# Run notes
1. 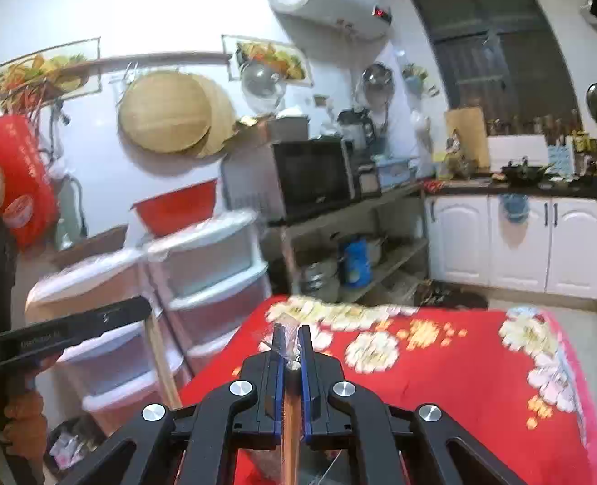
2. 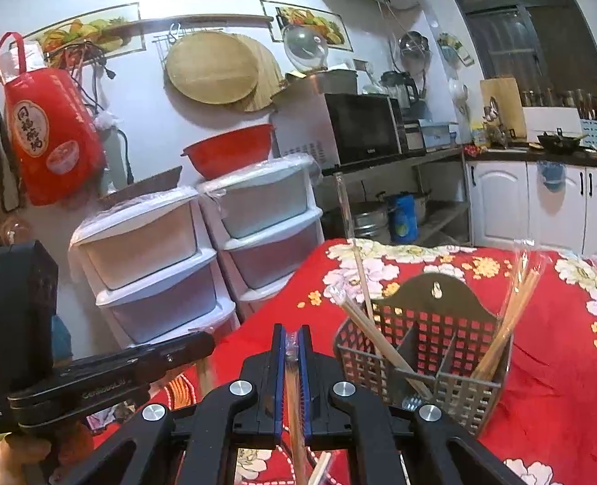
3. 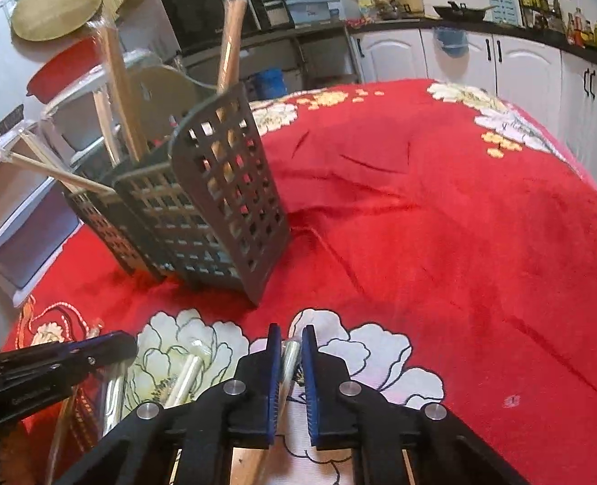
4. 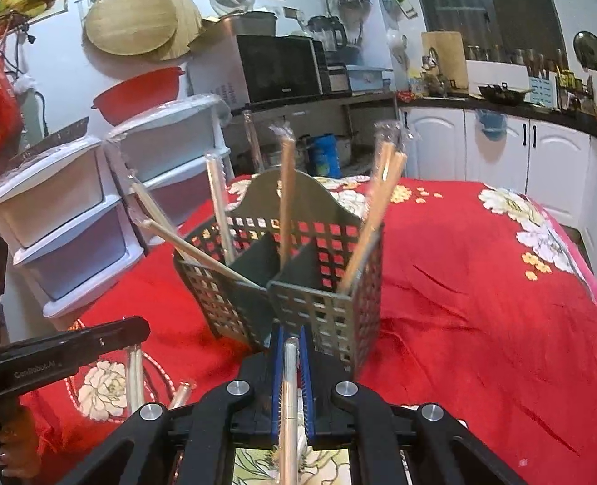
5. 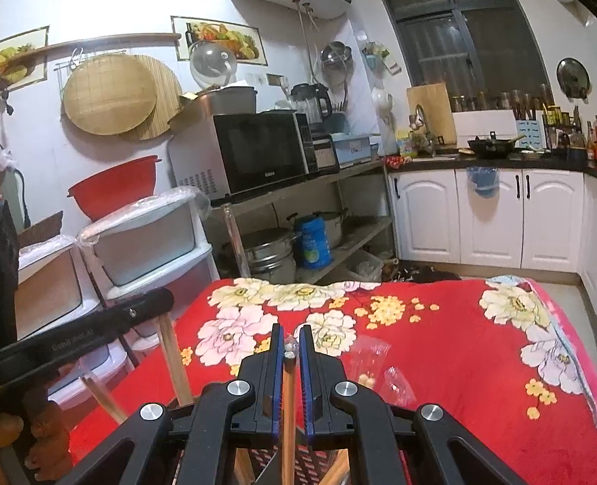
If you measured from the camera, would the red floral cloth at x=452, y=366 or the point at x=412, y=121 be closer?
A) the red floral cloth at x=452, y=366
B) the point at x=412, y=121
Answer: A
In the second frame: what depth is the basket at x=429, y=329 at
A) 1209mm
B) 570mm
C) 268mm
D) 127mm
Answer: C
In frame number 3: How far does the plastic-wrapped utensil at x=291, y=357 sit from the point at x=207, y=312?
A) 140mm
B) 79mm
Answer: B
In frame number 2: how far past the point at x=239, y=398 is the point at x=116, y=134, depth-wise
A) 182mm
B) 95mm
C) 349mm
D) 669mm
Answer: D
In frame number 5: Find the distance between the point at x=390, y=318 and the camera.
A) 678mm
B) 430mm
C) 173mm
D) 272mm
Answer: B
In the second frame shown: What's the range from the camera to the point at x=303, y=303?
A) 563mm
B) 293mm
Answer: A
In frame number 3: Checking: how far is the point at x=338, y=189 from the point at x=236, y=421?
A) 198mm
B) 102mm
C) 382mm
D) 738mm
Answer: A
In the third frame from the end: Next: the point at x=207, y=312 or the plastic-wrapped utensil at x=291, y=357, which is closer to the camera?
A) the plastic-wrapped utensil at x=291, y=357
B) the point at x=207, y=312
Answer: A
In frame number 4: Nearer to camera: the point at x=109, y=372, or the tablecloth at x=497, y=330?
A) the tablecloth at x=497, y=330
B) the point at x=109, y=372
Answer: A
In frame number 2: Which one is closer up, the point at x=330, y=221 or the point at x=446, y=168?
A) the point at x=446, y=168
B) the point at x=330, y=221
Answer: B
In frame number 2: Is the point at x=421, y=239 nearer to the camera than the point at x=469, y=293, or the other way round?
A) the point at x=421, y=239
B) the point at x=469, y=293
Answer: B
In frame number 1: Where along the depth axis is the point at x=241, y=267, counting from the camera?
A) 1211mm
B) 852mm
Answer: B
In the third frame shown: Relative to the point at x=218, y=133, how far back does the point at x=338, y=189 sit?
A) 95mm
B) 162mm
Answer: A
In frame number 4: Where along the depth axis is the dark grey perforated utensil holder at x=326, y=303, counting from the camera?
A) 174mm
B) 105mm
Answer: A
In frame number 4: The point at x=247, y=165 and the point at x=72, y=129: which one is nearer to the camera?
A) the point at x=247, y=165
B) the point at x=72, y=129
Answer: B
